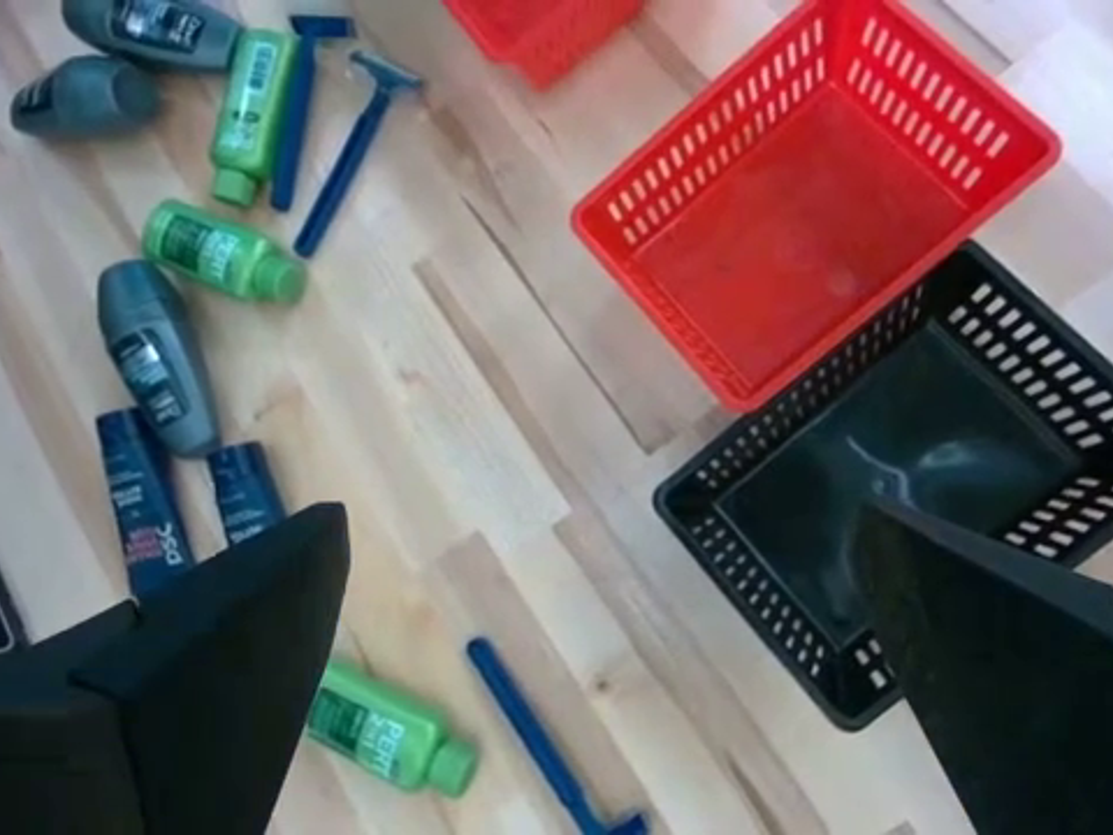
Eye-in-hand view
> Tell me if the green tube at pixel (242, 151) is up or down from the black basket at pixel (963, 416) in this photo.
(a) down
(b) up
b
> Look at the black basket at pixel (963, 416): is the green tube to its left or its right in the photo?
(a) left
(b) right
a
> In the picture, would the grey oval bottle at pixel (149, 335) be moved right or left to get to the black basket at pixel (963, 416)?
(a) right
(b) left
a
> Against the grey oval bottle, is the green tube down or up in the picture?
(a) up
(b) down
a
